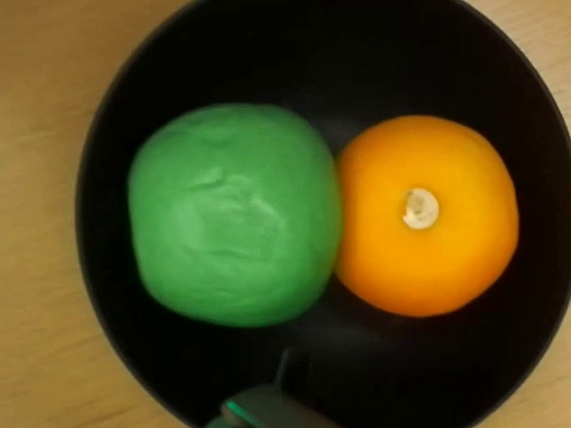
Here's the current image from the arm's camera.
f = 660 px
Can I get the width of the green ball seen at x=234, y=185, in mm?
73
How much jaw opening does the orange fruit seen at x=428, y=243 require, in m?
0.066
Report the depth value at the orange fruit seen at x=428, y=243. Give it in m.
0.242
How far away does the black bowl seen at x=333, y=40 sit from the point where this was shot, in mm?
266
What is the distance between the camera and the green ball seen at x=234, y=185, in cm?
21.5
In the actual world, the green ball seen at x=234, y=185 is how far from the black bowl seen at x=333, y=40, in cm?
8.8
